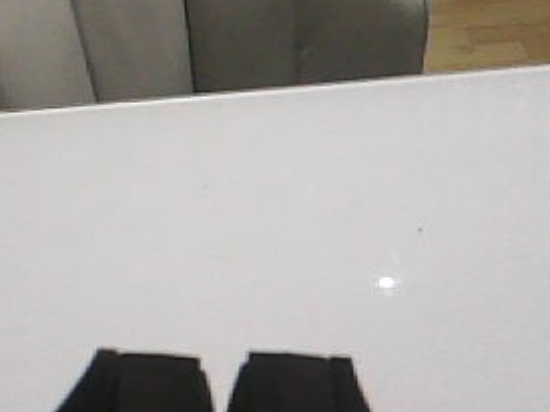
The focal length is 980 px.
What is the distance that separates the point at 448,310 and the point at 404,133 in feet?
0.753

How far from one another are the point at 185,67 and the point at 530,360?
693 mm

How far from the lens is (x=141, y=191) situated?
749 millimetres

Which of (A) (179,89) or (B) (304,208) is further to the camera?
(A) (179,89)

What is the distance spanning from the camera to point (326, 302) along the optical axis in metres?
0.621

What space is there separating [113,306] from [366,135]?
276mm

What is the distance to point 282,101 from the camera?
86.5 centimetres

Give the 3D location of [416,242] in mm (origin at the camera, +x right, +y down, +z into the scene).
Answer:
(95, 24, 670)

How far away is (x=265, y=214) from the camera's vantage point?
0.713 metres

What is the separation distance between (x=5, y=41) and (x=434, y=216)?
1.730 ft

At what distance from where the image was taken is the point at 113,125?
84.4 centimetres

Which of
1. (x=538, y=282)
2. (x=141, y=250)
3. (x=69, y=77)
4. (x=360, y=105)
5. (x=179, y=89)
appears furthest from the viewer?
(x=179, y=89)

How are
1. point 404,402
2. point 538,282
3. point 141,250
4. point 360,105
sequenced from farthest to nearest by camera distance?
point 360,105 > point 141,250 > point 538,282 > point 404,402

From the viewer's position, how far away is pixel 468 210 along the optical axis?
0.699 metres

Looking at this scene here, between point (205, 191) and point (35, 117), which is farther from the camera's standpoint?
point (35, 117)

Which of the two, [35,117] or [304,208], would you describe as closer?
[304,208]

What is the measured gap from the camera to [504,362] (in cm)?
56.6

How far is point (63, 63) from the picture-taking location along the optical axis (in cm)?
107.4

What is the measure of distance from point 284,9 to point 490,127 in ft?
1.293

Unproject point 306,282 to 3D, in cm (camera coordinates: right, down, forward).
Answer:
(2.0, 4.9, 63.9)

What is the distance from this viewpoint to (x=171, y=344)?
0.594 meters

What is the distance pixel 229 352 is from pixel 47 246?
7.18 inches

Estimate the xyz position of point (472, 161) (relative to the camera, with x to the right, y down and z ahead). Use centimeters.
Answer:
(14.9, -3.3, 75.5)
